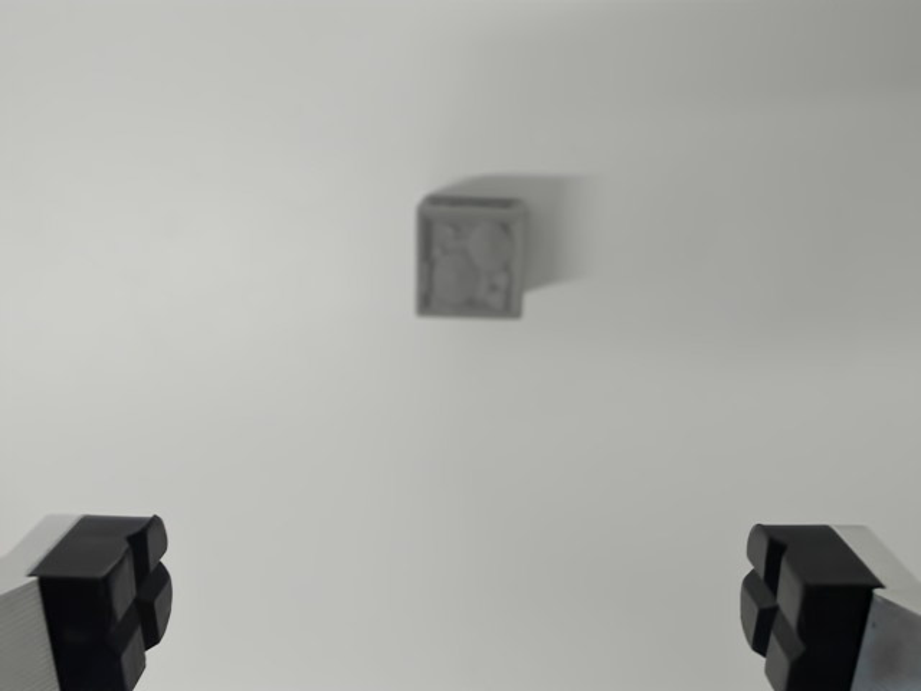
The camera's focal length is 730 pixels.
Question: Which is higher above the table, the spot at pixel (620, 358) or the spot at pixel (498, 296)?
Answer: The spot at pixel (498, 296)

